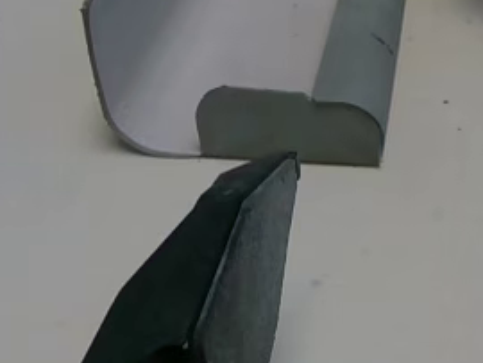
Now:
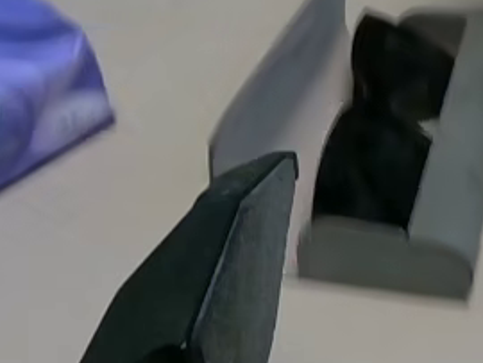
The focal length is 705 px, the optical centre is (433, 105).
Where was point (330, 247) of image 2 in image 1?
[232, 118]
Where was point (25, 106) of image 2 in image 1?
out of view
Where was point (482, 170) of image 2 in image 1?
[389, 34]
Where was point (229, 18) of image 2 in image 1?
out of view
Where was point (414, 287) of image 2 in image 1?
[324, 153]
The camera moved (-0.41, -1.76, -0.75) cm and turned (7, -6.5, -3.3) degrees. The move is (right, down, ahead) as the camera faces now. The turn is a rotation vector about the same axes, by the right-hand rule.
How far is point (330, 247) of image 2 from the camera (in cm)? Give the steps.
In image 1: (232, 118)
Lens distortion: small
Without the rotation = (232, 118) rotated by (-7, 6.5, 3.3) degrees = (312, 194)
Disparity in y = 194 - 247 = -53 px
Pixels from centre = 194 - 105 = 89 px
Depth = (focal length * move down - pixels from centre * move ahead) / disparity = (705 * (-1.76) - 89 * (-0.75)) / (-53) = (-1240.8 - (-66.75)) / (-53) = -1174.05 / (-53) = 22.2 cm
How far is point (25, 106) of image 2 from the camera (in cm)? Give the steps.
In image 1: out of view, so can't triangulate
Depth: about 25.9 cm
